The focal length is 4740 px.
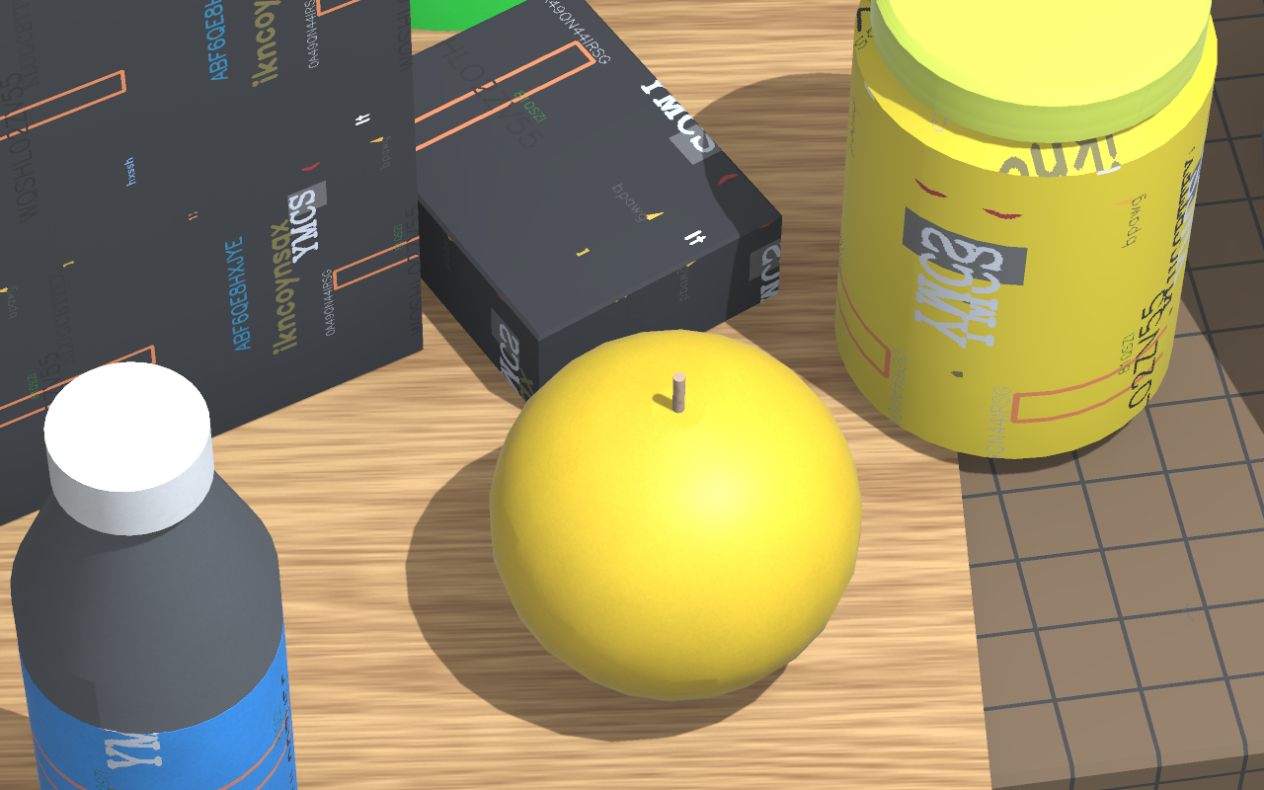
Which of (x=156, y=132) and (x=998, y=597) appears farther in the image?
(x=998, y=597)

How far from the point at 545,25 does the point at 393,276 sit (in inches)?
3.28

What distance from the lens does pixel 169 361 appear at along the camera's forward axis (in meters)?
1.020

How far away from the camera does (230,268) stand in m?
1.008

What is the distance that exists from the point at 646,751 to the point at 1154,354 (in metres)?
0.145

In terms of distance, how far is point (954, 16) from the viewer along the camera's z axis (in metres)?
0.967

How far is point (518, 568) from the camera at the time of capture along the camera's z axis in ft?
3.191

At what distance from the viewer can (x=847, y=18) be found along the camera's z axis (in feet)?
3.706

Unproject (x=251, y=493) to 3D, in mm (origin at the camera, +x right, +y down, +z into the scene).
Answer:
(-83, 22, 1039)

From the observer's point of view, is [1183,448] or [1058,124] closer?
[1058,124]

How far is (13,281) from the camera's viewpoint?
97.5cm

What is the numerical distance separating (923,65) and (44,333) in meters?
0.193

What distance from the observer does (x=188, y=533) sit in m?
0.867

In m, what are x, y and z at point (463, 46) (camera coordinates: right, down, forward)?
(-0.039, -0.080, 1.084)

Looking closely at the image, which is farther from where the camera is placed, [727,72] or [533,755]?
[727,72]

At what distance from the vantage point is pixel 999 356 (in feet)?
3.321

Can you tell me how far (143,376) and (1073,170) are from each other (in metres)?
0.210

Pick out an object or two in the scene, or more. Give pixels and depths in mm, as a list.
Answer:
- bottle [149, 601]: 869 mm
